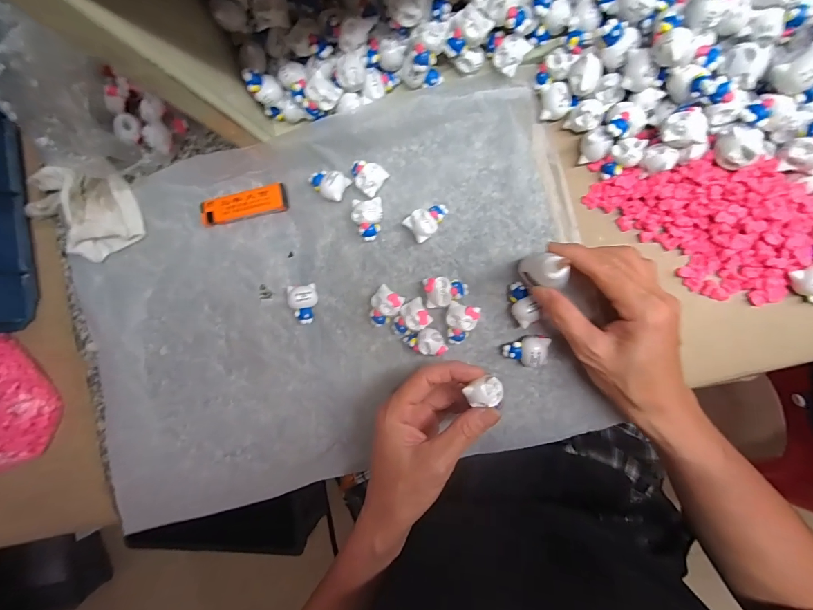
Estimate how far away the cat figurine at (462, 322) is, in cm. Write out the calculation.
Endpoints: (457, 301), (457, 344)
Physical size ≈ 3.5 cm
Size in the image = 344 - 301 = 43 px
Focal length ≈ 390 px
Distance from the camera = focal length · physical size / size in the image = 390 · 3.5 / 43 = 31.7 cm
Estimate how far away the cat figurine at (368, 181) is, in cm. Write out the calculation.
Endpoints: (352, 165), (381, 186)
Physical size ≈ 3.1 cm
Size in the image = √((381 - 352)² + (186 - 165)²) = 36 px
Distance from the camera = focal length · physical size / size in the image = 390 · 3.1 / 36 = 33.6 cm
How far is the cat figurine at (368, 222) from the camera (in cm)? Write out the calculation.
Endpoints: (366, 199), (366, 241)
Physical size ≈ 3.6 cm
Size in the image = 241 - 199 = 42 px
Distance from the camera = focal length · physical size / size in the image = 390 · 3.6 / 42 = 33.4 cm
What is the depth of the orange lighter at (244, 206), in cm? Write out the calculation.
Endpoints: (200, 215), (286, 196)
Physical size ≈ 8.0 cm
Size in the image = √((286 - 200)² + (215 - 196)²) = 88 px
Distance from the camera = focal length · physical size / size in the image = 390 · 8.0 / 88 = 35.5 cm
